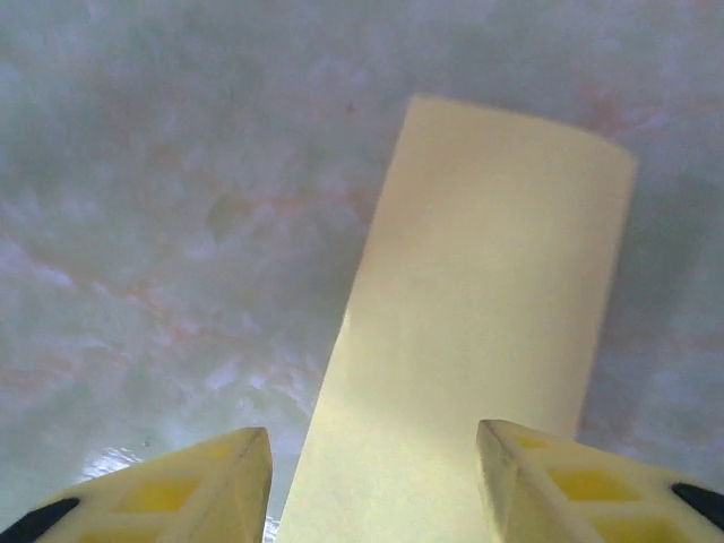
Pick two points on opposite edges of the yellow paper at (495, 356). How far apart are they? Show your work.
True size ≈ 10.0 cm
Edge pixels: (346, 311), (586, 384)
Apparent size = sqrt((586 - 346)^2 + (384 - 311)^2) = 251 px
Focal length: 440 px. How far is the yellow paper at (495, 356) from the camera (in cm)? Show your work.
Depth = focal length * true size / apparent size = 440 * 10.0 / 251 = 17.5 cm
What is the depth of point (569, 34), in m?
0.196
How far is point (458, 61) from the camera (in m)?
0.195
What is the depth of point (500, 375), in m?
0.175
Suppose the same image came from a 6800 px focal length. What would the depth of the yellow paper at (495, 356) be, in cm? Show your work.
Depth = focal length * true size / apparent size = 6800 * 10.0 / 251 = 270.9 cm
